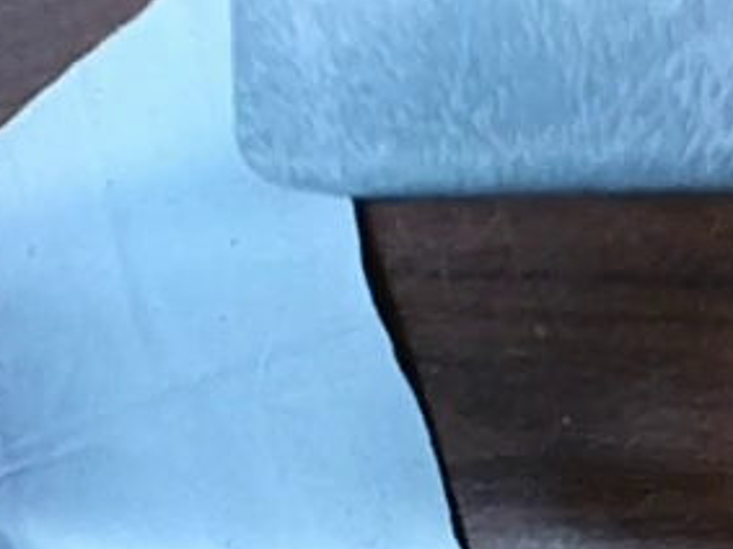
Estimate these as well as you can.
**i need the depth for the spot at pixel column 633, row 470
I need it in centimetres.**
Approx. 11.2 centimeters

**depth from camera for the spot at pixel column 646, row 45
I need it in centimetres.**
Approx. 7.6 centimeters

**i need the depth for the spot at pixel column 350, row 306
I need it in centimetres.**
Approx. 13.5 centimeters

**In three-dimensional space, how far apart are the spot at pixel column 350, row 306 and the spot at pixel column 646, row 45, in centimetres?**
Approx. 7.0 centimeters

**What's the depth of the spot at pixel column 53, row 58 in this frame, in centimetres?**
Approx. 17.3 centimeters

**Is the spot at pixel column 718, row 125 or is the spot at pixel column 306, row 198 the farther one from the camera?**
The spot at pixel column 306, row 198

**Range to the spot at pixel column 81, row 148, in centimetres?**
Approx. 16.7 centimeters

